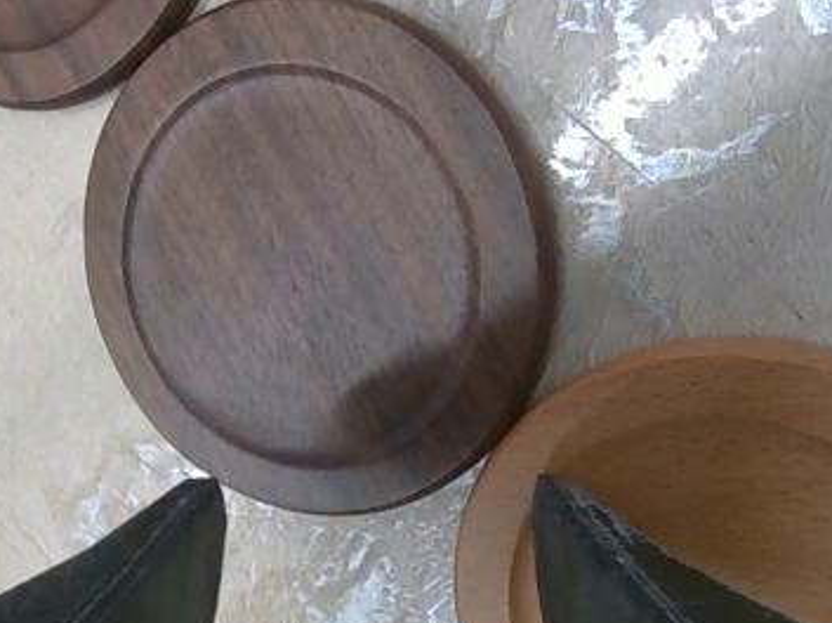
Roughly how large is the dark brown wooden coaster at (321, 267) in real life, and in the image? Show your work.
True size ≈ 8.7 cm
Opposite edges: (194, 22), (439, 482)
Size in the image = √((439 − 194)² + (482 − 22)²) = 521 px
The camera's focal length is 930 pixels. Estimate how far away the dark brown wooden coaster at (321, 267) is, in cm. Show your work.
Depth = focal length × true size ÷ size in the image = 930 × 8.7 ÷ 521 = 15.5 cm
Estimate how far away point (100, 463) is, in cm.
19.8
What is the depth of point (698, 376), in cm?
13.6
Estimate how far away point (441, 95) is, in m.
0.141
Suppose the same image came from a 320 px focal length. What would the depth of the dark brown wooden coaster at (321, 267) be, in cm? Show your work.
Depth = focal length × true size ÷ size in the image = 320 × 8.7 ÷ 521 = 5.3 cm
